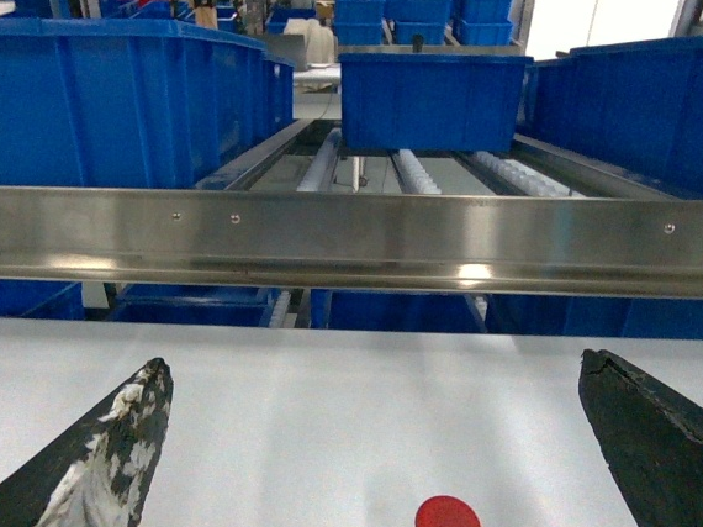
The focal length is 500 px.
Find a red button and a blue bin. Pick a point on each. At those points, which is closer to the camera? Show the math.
Red button: at (445, 521), depth ~ 28.6 cm
Blue bin: at (452, 101), depth ~ 90.6 cm
Compare the depths: 28.6 < 90.6
Closer: red button
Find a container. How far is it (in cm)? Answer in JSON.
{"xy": [418, 316], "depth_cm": 120.2}
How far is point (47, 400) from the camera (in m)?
0.473
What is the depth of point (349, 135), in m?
0.940
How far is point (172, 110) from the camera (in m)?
0.461
